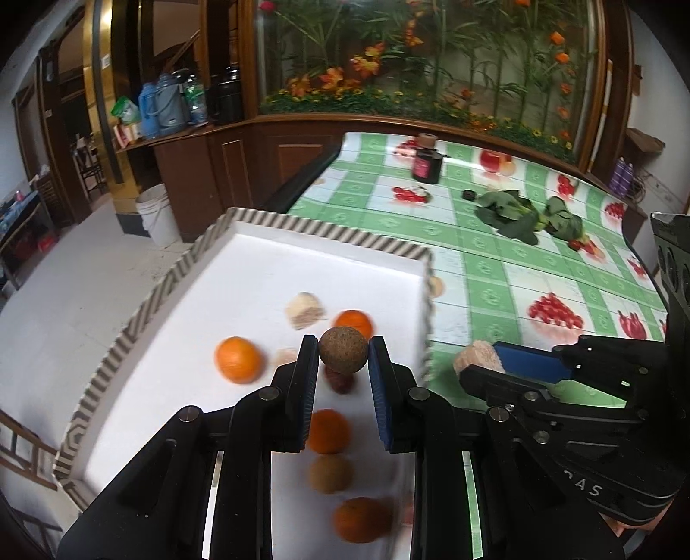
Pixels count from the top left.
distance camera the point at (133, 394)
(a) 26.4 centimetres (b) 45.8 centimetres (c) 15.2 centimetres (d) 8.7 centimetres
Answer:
(c) 15.2 centimetres
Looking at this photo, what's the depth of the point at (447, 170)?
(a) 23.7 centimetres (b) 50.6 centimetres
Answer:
(b) 50.6 centimetres
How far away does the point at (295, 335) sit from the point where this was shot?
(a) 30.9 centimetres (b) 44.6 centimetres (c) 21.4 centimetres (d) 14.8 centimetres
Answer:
(c) 21.4 centimetres
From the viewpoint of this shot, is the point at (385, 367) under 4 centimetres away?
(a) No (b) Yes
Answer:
(a) No
